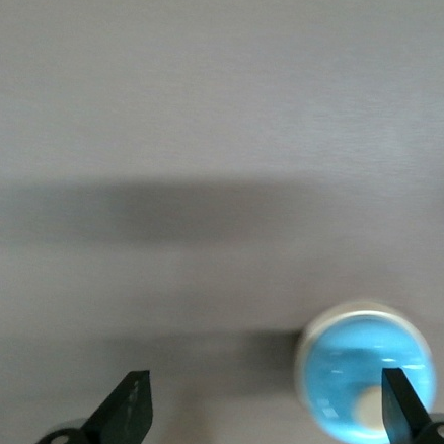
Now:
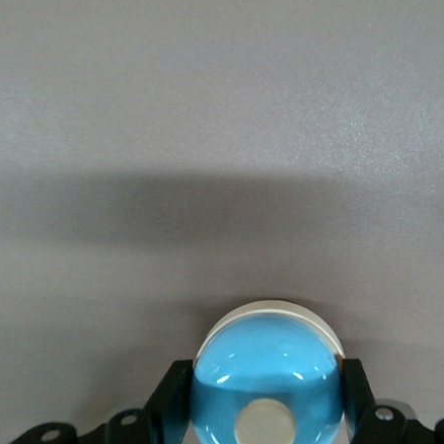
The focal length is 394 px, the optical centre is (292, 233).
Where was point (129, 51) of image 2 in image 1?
[198, 107]
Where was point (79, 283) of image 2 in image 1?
[164, 314]
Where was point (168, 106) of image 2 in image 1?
[236, 153]
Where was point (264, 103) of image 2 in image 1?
[320, 144]
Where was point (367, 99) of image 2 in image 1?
[410, 133]
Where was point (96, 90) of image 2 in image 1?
[171, 144]
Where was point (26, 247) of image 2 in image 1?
[116, 287]
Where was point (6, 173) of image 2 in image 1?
[95, 223]
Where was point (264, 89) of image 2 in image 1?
[319, 132]
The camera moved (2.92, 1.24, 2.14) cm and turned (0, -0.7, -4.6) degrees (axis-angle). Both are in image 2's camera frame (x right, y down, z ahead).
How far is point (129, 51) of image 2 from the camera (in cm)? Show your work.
Match in image 1: (198, 107)
Lens distortion: small
With the camera's turn undone = (198, 107) rotated by (0, 0.7, 4.6) degrees = (213, 100)
Shift in x = 213 - 129 = 84 px
Pixels from centre = 213 - 292 = -79 px
Depth = (focal length * move right - pixels from centre * move ahead) / shift = (394 * 2.92 - (-79) * 2.14) / 84 = (1150.48 - (-169.06)) / 84 = 1319.54 / 84 = 15.7 cm
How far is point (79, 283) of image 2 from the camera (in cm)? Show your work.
Match in image 1: (164, 314)
Lens distortion: small
With the camera's turn undone = (164, 314) rotated by (0, 0.7, 4.6) degrees = (163, 303)
Shift in x = 163 - 79 = 84 px
Pixels from centre = 163 - 292 = -129 px
Depth = (focal length * move right - pixels from centre * move ahead) / shift = (394 * 2.92 - (-129) * 2.14) / 84 = (1150.48 - (-276.06)) / 84 = 1426.54 / 84 = 17.0 cm
